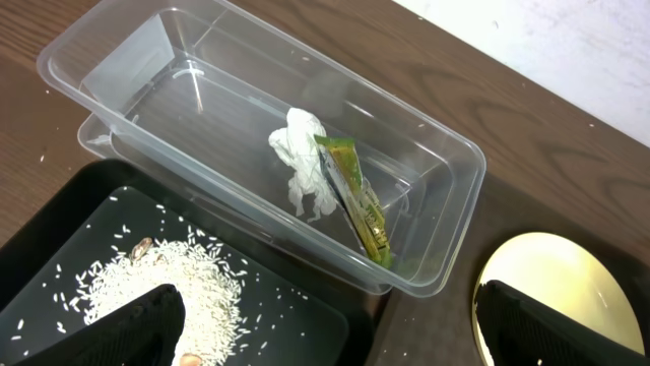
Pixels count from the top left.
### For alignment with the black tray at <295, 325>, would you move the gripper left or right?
left

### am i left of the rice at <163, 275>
no

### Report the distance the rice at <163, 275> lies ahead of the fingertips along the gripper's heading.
14.7 centimetres

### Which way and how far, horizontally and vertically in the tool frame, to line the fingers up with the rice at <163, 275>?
14.1 centimetres left; 12.2 centimetres down

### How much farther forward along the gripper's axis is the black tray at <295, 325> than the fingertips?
13.4 centimetres

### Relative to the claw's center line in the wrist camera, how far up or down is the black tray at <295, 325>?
16.7 centimetres down

